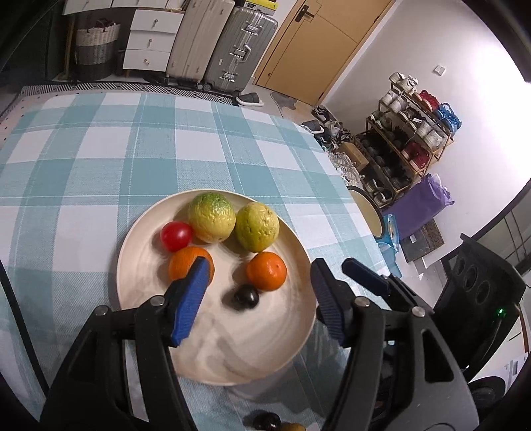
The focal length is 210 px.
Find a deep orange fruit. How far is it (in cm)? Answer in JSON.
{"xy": [266, 268], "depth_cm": 18.4}
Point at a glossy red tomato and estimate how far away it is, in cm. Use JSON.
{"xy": [176, 234], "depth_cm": 16.7}
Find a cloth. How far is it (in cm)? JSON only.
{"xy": [163, 154], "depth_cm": 25.2}
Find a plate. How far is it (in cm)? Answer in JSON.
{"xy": [229, 346], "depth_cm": 15.4}
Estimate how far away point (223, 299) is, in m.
0.18
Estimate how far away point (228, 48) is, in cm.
109.7
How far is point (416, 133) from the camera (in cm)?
108.3
